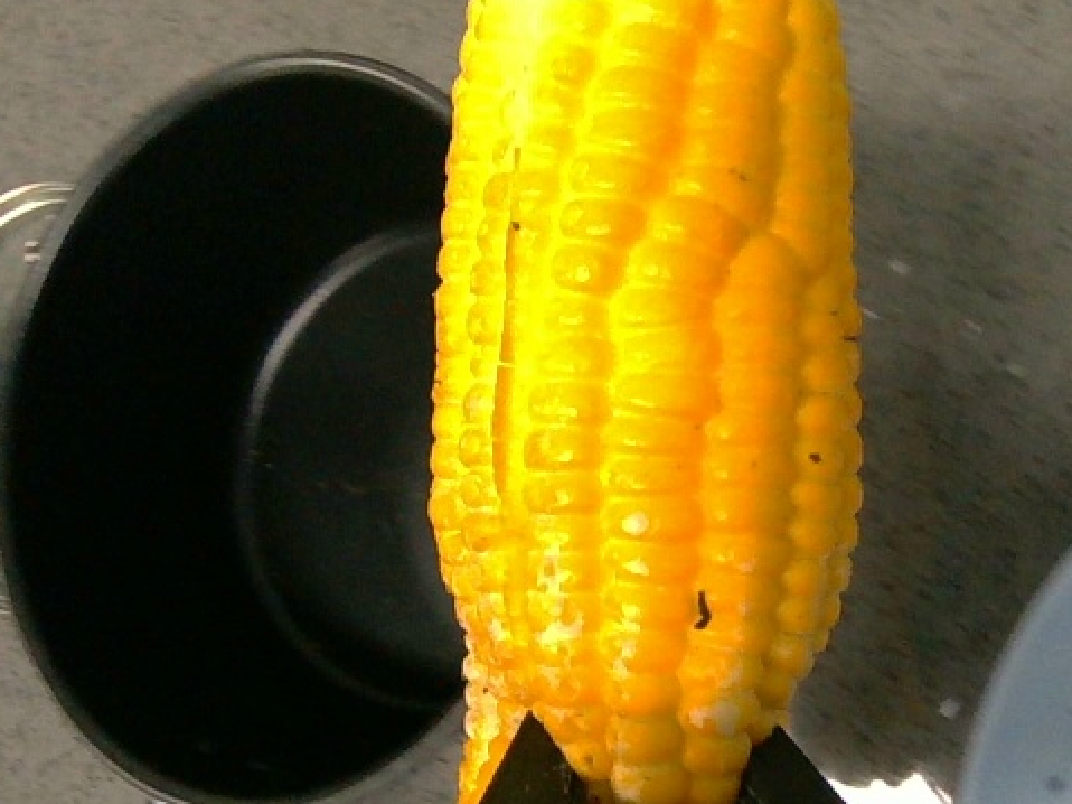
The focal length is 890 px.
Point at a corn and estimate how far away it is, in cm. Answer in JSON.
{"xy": [643, 509], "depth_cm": 8.0}
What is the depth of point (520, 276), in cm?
8.5
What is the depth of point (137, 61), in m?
0.349
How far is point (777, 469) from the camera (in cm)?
8.2
